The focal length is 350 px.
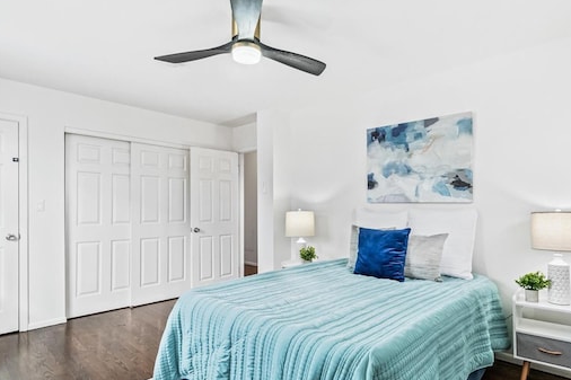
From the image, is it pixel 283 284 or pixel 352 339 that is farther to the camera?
pixel 283 284

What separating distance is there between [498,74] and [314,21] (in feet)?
5.33

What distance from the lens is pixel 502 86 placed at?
2.79 m

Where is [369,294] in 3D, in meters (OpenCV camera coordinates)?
(0.53, 0.66, 2.13)

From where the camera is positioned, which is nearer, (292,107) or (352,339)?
(352,339)

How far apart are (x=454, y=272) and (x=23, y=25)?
3557 mm

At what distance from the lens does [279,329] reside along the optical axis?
152 cm

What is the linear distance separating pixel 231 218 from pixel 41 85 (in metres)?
2.74

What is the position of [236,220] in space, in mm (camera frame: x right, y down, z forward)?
(-742, 473, 5327)

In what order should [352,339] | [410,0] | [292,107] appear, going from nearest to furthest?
1. [352,339]
2. [410,0]
3. [292,107]

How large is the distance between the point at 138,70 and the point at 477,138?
302cm

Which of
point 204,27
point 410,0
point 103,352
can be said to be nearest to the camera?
point 410,0

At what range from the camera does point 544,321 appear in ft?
7.98

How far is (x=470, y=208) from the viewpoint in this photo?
2.90m

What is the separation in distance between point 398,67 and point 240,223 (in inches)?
129

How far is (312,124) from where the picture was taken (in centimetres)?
427

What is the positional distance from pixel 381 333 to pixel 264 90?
291 centimetres

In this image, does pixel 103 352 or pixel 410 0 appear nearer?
pixel 410 0

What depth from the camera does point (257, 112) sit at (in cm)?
453

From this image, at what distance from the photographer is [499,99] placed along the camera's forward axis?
2.80 metres

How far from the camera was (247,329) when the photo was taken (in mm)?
1613

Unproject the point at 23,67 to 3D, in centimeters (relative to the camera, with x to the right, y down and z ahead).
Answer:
(-229, -107, 319)

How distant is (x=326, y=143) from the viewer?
13.5ft
